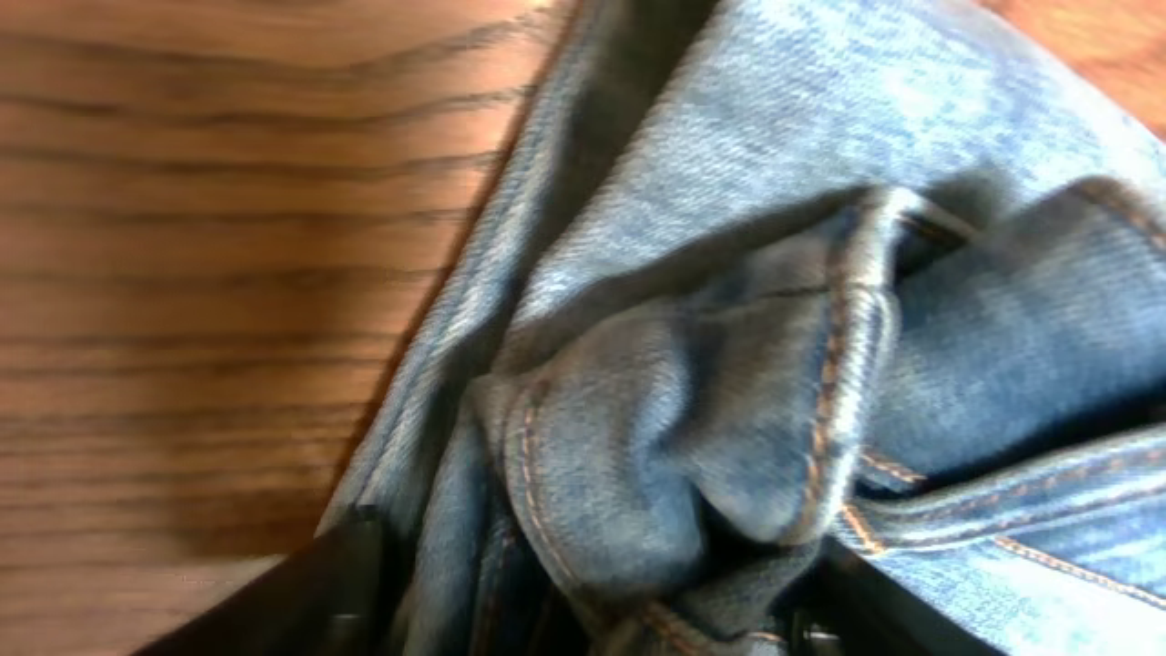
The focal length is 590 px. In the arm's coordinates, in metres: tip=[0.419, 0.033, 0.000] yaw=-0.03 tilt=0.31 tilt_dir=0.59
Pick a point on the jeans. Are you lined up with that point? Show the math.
Jeans: pixel (791, 336)
Going straight down, the gripper lands at: (579, 539)
Error right in the image ~ 0.021 m
Error up in the image ~ 0.039 m
Image right, in the arm's axes = (cos(yaw), sin(yaw)) = (cos(-0.03), sin(-0.03)) = (1.000, -0.030)
Image up, in the arm's axes = (-sin(yaw), cos(yaw)) = (0.030, 1.000)
Move = error right * image right + error up * image up = 0.021 * (1.000, -0.030) + 0.039 * (0.030, 1.000) = (0.022, 0.038) m
New position = tip + move = (0.419, 0.033) + (0.022, 0.038) = (0.441, 0.071) m
Distance to move = sqrt(0.022**2 + 0.038**2) = 0.044 m
Lined up (within 0.02 m)? 0.044 >= 0.02, so no
